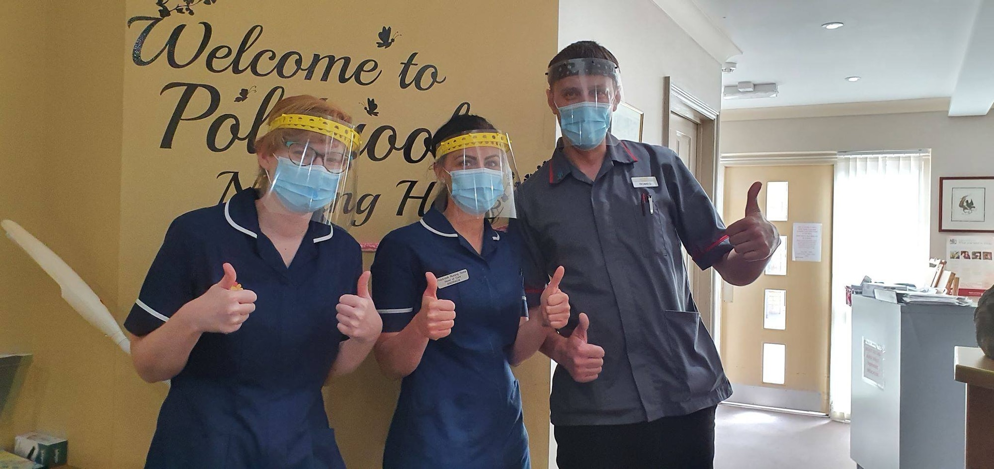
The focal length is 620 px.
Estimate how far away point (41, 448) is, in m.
1.566
